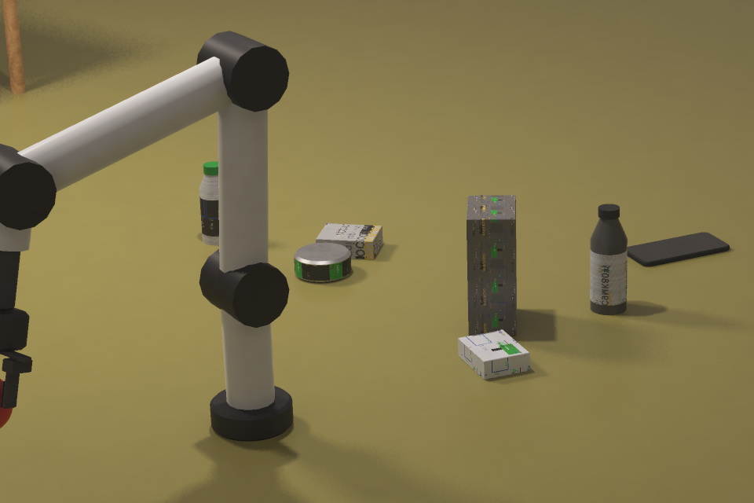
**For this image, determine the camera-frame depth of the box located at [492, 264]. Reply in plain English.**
Around 2.85m.

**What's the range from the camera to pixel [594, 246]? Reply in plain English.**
About 2.91m.

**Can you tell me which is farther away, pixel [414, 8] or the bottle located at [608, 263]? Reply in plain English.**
The more distant is pixel [414, 8].

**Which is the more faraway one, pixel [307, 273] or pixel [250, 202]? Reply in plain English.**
Looks like pixel [307, 273].

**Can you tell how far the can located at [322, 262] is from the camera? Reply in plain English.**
3.08m from the camera.

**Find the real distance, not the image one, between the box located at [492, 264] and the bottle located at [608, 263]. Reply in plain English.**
Approximately 0.18m.

